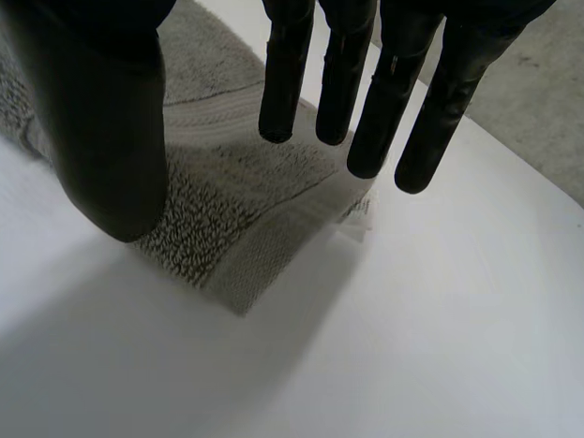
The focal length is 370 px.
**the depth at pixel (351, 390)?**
6.2 in

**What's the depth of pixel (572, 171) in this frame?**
22.7 in

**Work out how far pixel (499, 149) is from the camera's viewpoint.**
21.6 in

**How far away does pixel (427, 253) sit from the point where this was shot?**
9.7 in

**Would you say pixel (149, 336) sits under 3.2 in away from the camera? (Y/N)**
N

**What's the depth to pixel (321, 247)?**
7.9 in

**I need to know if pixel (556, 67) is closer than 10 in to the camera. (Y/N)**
N

